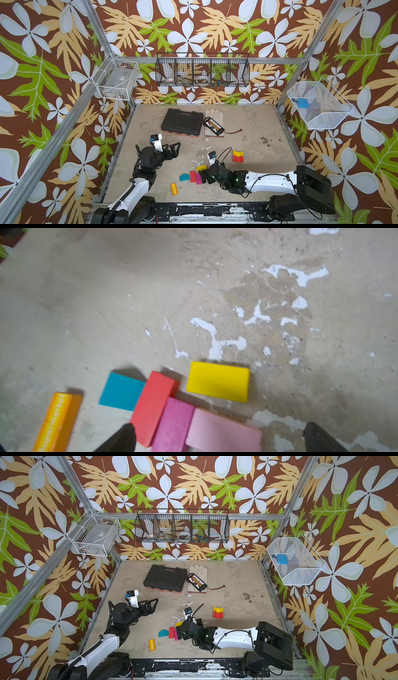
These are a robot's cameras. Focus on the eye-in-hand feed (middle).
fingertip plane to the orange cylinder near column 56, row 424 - 64 millimetres
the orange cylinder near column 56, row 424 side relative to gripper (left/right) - Left
